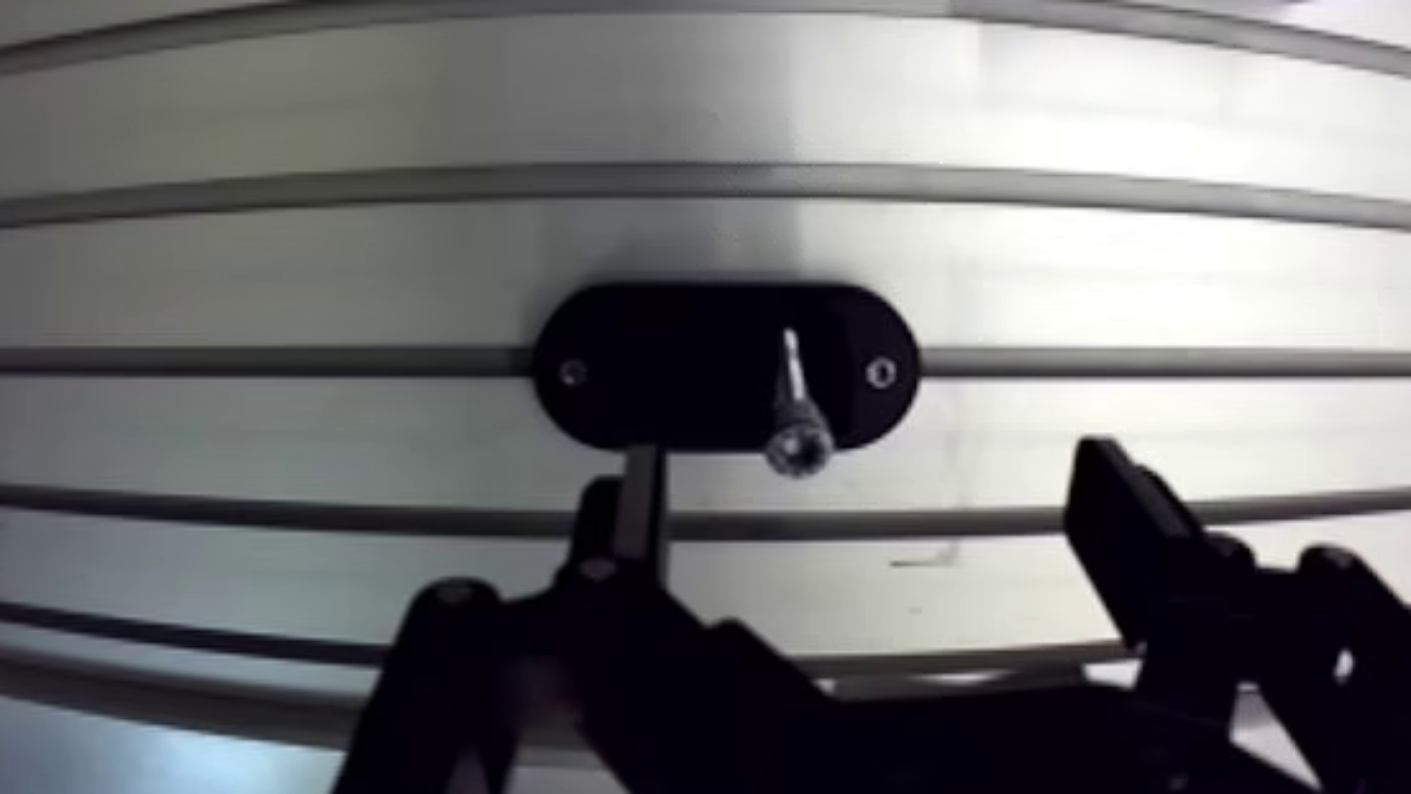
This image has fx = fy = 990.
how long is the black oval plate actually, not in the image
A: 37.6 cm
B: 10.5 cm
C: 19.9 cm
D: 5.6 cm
B
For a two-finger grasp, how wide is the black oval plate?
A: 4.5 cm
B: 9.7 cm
A
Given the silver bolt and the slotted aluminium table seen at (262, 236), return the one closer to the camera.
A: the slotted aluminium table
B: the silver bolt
B
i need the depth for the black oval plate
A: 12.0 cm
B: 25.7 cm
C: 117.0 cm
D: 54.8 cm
B
